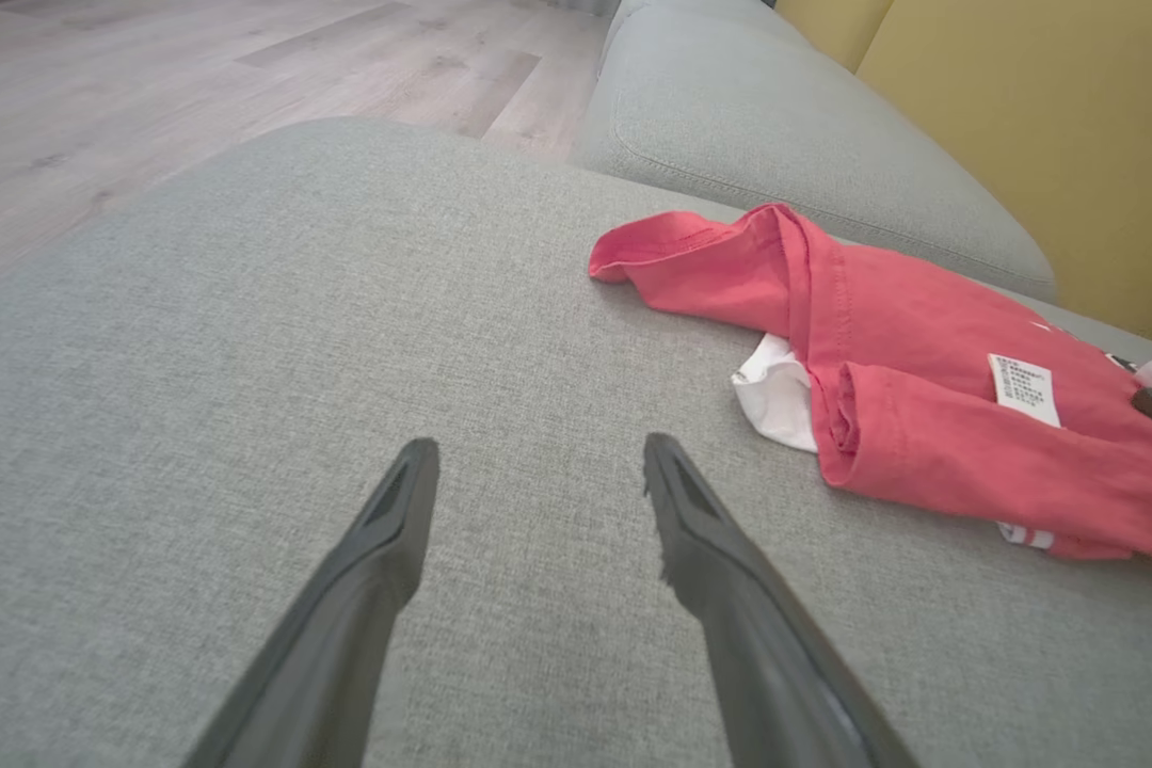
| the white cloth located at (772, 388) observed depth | 20.4 centimetres. |
